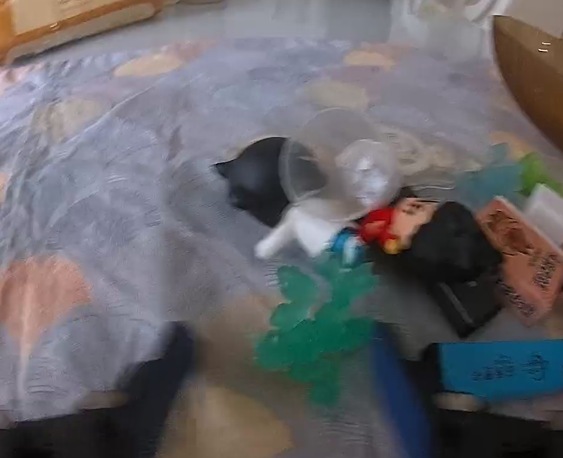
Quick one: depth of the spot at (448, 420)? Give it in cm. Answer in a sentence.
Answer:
In camera coordinates, the spot at (448, 420) has a depth of 6.8 cm.
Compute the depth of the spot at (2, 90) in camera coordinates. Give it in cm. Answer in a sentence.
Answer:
From the viewpoint of this photo, the spot at (2, 90) is 22.5 cm away.
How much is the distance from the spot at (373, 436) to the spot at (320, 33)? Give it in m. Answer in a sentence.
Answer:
The straight-line distance between the spot at (373, 436) and the spot at (320, 33) is 0.356 m.
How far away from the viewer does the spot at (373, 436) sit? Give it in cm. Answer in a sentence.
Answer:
Relative to the camera, the spot at (373, 436) sits at a depth of 10.8 cm.
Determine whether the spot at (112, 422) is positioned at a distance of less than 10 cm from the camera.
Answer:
Yes.
